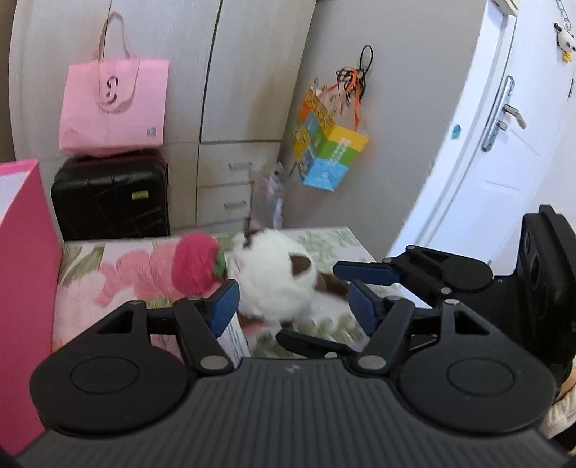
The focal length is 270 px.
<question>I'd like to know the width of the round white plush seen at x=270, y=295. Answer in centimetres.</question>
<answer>about 7.1 centimetres</answer>
